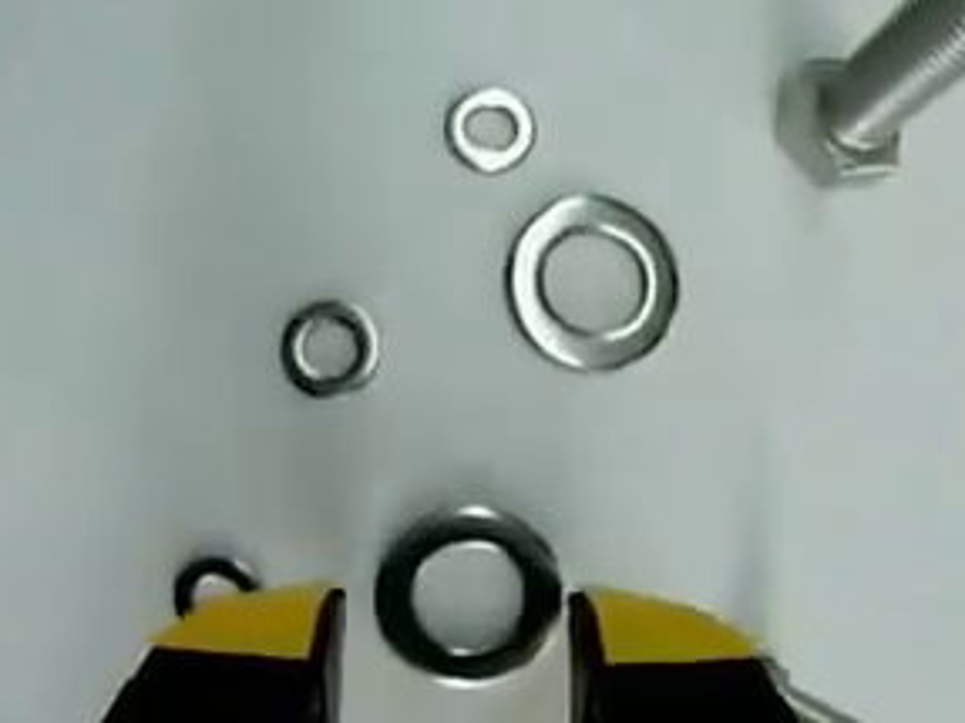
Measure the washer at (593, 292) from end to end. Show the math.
True size: about 3.5 cm
Edges: (593, 196), (593, 368)
Apparent size = 368 - 196 = 172 px
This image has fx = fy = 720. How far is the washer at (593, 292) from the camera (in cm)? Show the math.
Depth = focal length * true size / apparent size = 720 * 3.5 / 172 = 14.7 cm
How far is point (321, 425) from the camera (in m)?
0.132
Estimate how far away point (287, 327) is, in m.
0.136
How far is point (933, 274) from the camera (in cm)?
14.0
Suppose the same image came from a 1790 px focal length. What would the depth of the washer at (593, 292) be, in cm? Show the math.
Depth = focal length * true size / apparent size = 1790 * 3.5 / 172 = 36.4 cm
